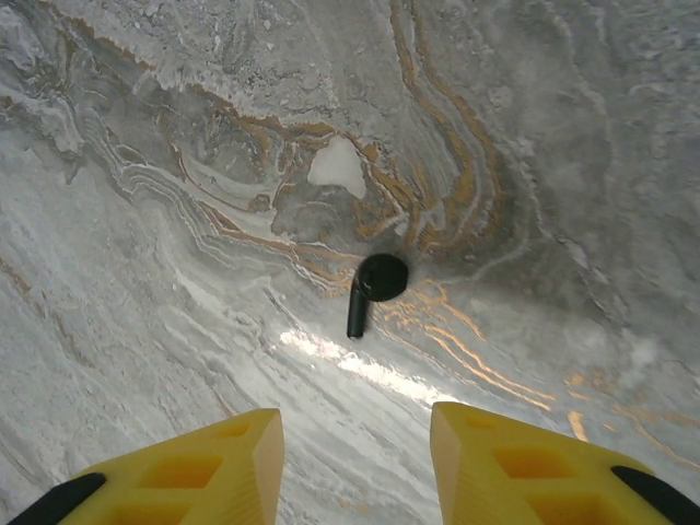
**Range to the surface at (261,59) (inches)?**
Around 5.7in.

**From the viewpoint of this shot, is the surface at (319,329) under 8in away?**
yes

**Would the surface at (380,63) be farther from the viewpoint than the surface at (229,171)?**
no

